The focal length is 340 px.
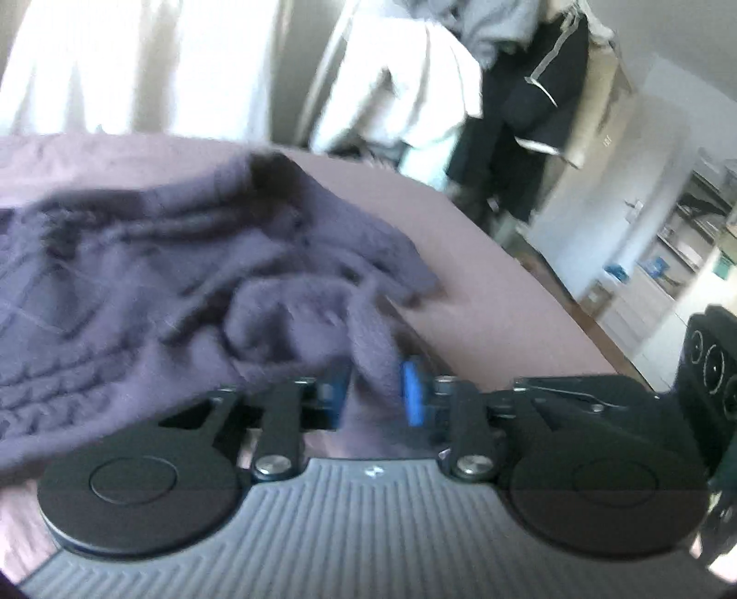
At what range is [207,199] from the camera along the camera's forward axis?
12.65 inches

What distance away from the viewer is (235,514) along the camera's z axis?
0.048 metres

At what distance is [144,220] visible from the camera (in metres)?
0.291

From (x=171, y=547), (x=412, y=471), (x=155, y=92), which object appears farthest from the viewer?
(x=155, y=92)

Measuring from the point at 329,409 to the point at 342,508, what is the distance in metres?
0.047

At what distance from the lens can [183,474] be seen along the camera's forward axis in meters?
0.054

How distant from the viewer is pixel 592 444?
0.062m

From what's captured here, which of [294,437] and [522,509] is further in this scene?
[294,437]

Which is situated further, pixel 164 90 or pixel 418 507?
pixel 164 90

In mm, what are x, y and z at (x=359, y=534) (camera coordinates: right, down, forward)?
(-3, 38, 46)

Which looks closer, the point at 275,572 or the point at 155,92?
the point at 275,572

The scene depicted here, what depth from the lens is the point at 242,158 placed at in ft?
1.109

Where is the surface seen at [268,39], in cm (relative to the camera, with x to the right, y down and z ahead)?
(-27.7, -66.5, 66.1)

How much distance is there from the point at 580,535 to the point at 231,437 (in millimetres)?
79

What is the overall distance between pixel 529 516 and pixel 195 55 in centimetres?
95.9

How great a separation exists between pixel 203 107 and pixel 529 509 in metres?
0.944

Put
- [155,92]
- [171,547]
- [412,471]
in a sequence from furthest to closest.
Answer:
[155,92] > [412,471] > [171,547]

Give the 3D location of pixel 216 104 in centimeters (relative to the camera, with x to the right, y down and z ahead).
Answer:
(-40.5, -49.3, 70.0)

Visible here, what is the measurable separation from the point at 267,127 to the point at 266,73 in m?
0.153

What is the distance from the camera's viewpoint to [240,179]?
337mm

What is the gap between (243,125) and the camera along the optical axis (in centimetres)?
77.1

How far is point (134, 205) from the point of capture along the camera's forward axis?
0.927ft

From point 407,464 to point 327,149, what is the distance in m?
1.137
